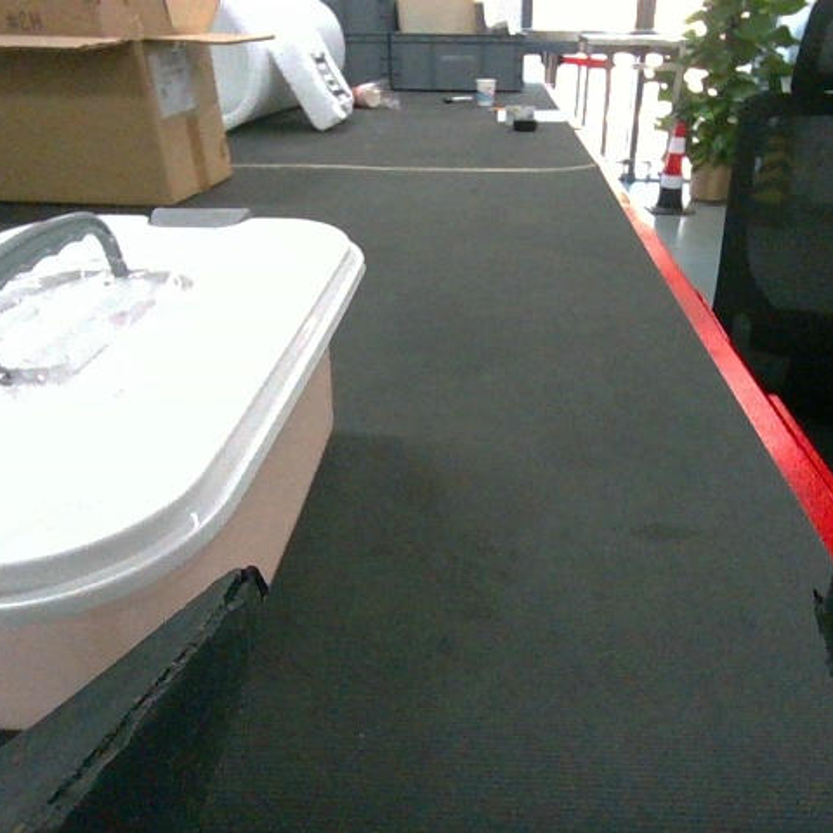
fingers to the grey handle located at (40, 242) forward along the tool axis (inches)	10
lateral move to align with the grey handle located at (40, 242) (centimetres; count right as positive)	-22
